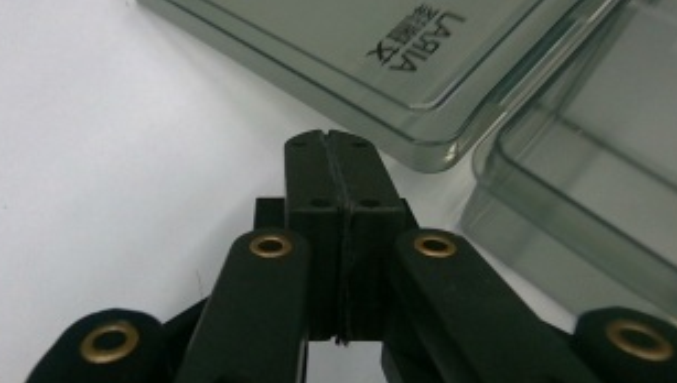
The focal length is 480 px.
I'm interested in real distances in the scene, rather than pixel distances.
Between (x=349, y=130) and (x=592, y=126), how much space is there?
0.066 m

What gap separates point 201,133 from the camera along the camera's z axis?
144 millimetres

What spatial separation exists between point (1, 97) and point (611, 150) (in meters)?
0.190

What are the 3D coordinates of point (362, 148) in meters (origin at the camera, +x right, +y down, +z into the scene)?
(0.005, -0.010, 0.111)

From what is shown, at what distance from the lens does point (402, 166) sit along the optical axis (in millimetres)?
138

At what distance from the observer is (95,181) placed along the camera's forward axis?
0.449 ft

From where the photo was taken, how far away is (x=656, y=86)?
127 millimetres

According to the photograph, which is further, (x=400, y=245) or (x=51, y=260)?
(x=51, y=260)

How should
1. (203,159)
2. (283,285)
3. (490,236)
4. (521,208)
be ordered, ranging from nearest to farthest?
(283,285) < (521,208) < (490,236) < (203,159)

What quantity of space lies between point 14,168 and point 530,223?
14.5 cm

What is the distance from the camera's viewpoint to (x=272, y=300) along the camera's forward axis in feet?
0.214

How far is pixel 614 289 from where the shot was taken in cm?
9.4

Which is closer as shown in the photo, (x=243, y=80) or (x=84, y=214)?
(x=84, y=214)

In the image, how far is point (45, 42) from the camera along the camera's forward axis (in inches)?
6.37

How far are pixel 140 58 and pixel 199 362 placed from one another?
0.133 meters

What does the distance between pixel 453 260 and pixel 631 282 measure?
36 mm

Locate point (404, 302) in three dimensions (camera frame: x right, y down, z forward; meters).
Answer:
(0.010, 0.017, 0.076)

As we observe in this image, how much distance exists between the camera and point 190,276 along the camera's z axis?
0.124 meters

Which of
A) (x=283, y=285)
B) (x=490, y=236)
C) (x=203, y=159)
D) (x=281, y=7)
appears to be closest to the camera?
(x=283, y=285)

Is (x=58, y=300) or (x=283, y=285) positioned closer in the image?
(x=283, y=285)

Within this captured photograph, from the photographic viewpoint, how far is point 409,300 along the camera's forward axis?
74 millimetres

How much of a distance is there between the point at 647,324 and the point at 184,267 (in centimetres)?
10.1

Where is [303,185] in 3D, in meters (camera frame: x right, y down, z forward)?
(-0.007, -0.001, 0.092)
